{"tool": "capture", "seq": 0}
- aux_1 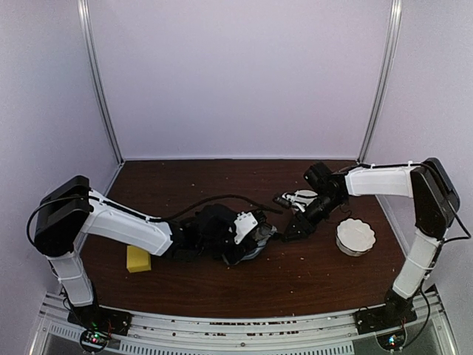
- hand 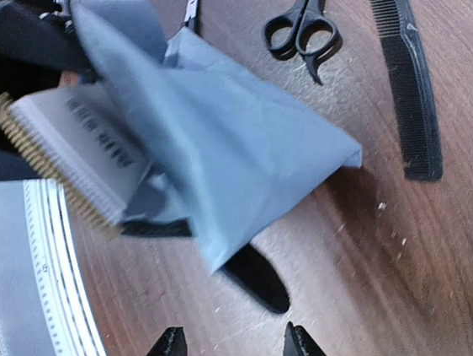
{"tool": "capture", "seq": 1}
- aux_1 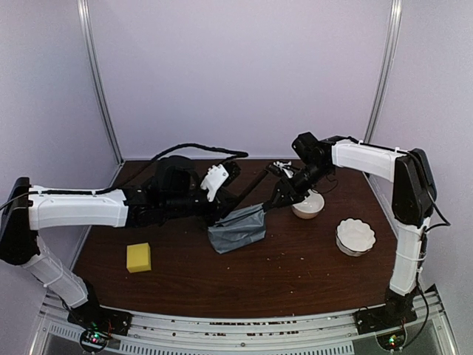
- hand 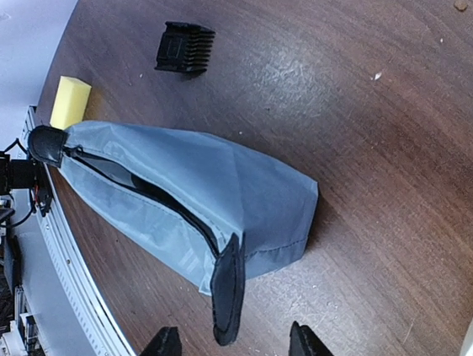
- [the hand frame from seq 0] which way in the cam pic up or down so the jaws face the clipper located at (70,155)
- up
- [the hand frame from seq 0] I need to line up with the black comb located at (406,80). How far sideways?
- 96 millimeters right
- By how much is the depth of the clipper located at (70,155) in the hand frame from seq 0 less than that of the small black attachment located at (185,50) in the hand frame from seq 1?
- 186 millimeters
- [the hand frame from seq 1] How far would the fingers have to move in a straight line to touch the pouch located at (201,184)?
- ~66 millimeters
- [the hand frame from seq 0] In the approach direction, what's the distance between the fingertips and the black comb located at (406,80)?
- ~81 millimeters
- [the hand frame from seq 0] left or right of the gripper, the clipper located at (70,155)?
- left
